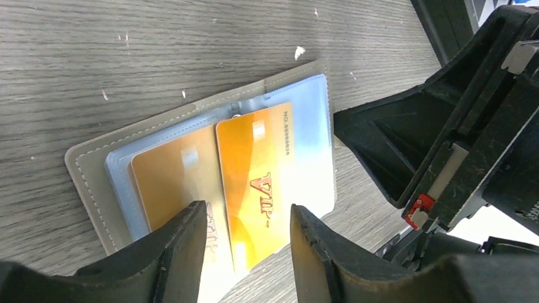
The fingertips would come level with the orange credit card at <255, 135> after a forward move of 0.040 metres.
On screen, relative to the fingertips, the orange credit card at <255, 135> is higher.
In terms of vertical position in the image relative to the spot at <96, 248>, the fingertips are further up.
